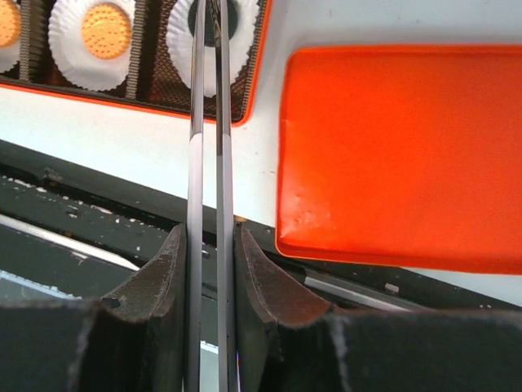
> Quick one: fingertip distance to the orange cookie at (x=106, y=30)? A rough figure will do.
About 269 mm
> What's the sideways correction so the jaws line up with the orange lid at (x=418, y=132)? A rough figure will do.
191 mm right
